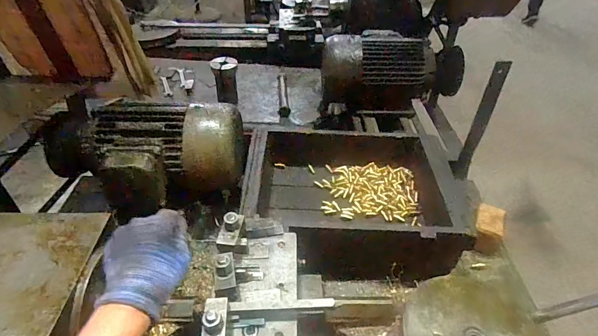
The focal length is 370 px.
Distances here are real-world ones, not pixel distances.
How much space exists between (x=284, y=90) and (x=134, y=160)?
1.646ft

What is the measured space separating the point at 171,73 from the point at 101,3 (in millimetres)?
448

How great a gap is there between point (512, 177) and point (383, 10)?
1.380m

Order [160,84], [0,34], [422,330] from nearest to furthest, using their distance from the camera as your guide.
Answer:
[422,330]
[0,34]
[160,84]

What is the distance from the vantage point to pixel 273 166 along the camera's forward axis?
913mm

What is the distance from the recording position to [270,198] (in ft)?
2.799

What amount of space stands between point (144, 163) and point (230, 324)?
1.042 ft

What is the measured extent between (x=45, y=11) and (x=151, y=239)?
0.599 metres

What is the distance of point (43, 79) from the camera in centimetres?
82.6

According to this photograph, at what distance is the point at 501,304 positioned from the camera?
21.42 inches

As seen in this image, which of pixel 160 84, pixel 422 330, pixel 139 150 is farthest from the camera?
pixel 160 84

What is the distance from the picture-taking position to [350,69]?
0.921m

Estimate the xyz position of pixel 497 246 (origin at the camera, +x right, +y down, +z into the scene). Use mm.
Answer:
(406, 161, 760)

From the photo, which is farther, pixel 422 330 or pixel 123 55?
pixel 123 55

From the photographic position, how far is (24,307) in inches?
14.00

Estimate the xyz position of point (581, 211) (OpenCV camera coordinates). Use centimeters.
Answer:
(144.1, 22.1, 190.1)

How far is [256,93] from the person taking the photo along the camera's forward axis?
104.0 cm

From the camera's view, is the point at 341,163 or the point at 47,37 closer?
the point at 47,37

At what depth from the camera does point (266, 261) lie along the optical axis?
0.522 m

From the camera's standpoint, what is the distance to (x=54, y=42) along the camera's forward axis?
755mm

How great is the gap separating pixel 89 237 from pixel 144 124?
11.78 inches

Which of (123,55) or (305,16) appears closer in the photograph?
(123,55)

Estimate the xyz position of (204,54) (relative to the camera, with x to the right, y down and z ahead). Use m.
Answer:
(-0.310, -0.370, 1.218)
